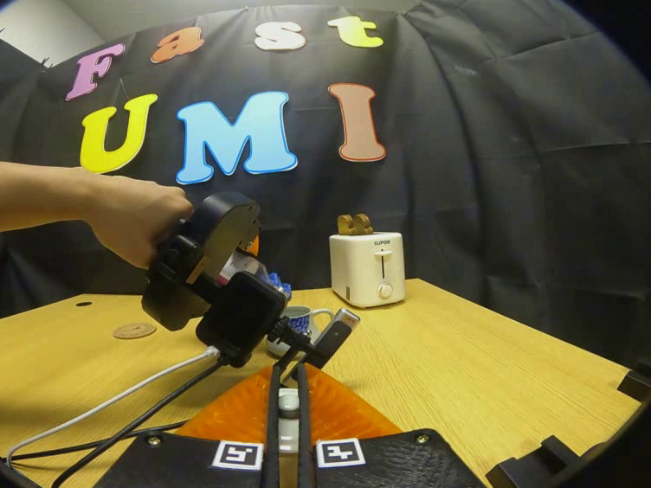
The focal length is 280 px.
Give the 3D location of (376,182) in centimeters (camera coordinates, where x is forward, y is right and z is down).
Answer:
(79.9, 15.4, -20.7)

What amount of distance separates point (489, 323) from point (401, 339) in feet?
0.539

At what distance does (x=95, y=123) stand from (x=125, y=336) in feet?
2.702

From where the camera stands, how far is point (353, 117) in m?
0.779

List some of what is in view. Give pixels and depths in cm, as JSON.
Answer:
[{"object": "white toaster", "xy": [369, 267], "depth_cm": 54.7}, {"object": "teapot", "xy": [303, 319], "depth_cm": 36.2}, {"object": "round cork coaster", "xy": [134, 330], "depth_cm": 42.3}]

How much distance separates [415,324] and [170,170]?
0.759m

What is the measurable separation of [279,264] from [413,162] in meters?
0.549

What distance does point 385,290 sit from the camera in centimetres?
54.7

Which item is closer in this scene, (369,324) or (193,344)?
(193,344)

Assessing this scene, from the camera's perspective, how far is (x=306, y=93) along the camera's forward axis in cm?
75.0

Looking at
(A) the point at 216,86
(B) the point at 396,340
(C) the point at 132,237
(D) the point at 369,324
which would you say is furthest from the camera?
(A) the point at 216,86

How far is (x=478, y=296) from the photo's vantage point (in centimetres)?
71.3

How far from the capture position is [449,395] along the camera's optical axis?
22.1cm

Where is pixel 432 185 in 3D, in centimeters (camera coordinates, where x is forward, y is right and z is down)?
(79.4, 33.4, -20.1)

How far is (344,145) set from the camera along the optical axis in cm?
77.6

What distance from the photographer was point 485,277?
2.301 feet

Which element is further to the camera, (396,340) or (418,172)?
(418,172)

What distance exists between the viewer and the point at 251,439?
2.75 inches
